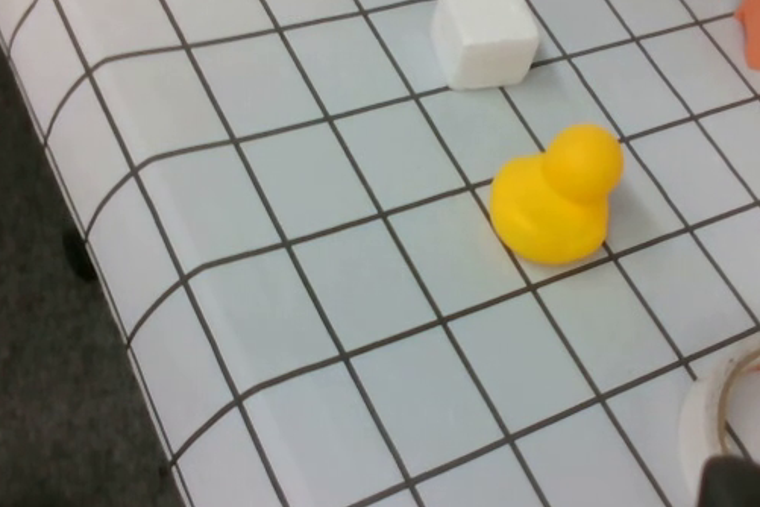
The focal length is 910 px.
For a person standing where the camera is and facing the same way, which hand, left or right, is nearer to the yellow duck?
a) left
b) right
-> b
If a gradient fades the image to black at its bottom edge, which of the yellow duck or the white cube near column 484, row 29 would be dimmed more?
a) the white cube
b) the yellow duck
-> b
